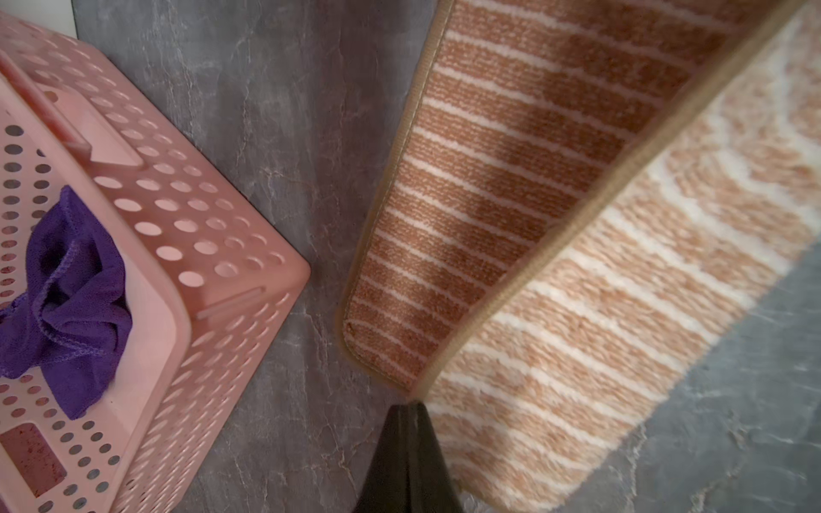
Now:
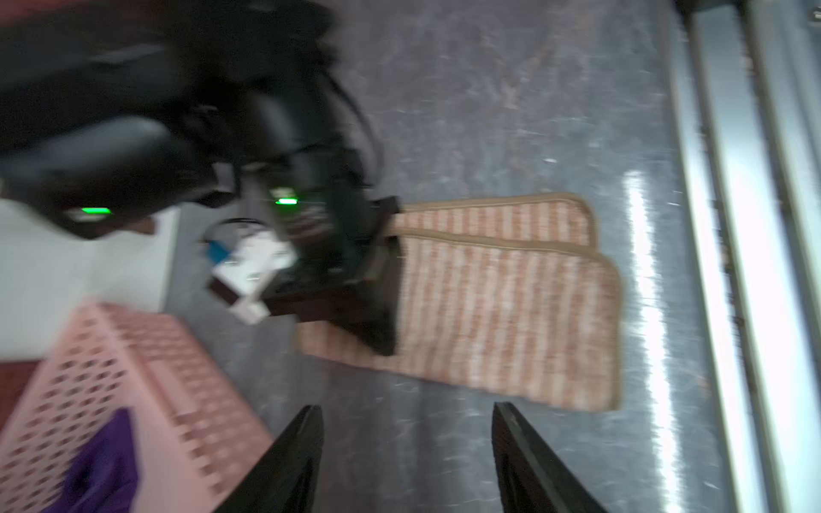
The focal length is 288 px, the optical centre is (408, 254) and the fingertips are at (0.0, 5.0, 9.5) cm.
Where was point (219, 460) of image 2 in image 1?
[179, 232]
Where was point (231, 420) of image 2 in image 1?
[200, 191]
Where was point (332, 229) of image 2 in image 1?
out of view
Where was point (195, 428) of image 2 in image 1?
[134, 187]
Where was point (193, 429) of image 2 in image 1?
[129, 187]
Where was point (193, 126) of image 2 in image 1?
out of view
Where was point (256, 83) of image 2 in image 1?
out of view
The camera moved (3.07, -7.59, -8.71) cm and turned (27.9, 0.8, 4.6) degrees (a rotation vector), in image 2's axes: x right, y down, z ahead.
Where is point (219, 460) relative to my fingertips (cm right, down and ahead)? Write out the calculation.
Match in image 1: (179, 232)
Lens distortion: small
Corrected for the turn = (179, 232) rotated by (-27.9, -0.8, -4.6) degrees = (152, 402)
Disparity in x = 152 - 219 = -67 px
Pixels from centre = 152 - 408 = -256 px
Depth = (focal length * move right - pixels from centre * move ahead) / disparity = (288 * 3.07 - (-256) * (-8.71)) / (-67) = (884.16 - 2229.76) / (-67) = -1345.6 / (-67) = 20.1 cm
Right of the camera: about -13.2 cm
Down from the camera: about 13.5 cm
Offset = (right, down, depth) - fingertips = (-13.2, 13.5, 20.1) - (0.0, 5.0, 9.5) = (-13.2, 8.5, 10.6) cm
Is that point where the fingertips would close? no
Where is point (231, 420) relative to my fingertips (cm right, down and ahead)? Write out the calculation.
Match in image 1: (200, 191)
Lens distortion: small, but non-square pixels can throw off triangulation
Depth by eye: about 24.1 cm
Right of the camera: about -14.8 cm
Down from the camera: about 13.0 cm
Offset = (right, down, depth) - fingertips = (-14.8, 13.0, 24.1) - (0.0, 5.0, 9.5) = (-14.8, 8.0, 14.6) cm
Is that point where the fingertips would close? no
